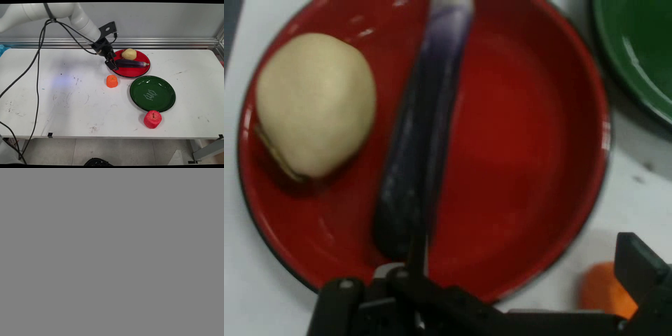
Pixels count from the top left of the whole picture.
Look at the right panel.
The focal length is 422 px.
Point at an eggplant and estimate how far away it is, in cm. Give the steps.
Location: (423, 133)
Opposite edges: (397, 123), (449, 133)
Apparent span = sqrt((449 - 397)**2 + (133 - 123)**2) = 53 px
Actual span ~ 3.6 cm
Depth = focal length * actual span / apparent span = 422 * 3.6 / 53 = 28.7 cm
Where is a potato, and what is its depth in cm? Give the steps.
Location: (314, 105)
Opposite edges: (263, 143), (367, 62)
Apparent span = sqrt((367 - 263)**2 + (143 - 62)**2) = 132 px
Actual span ~ 8.5 cm
Depth = focal length * actual span / apparent span = 422 * 8.5 / 132 = 27.2 cm
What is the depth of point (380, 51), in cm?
32.6
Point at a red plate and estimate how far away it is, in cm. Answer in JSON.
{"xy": [525, 140], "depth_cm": 30.0}
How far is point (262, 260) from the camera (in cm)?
30.3
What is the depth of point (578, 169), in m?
0.275
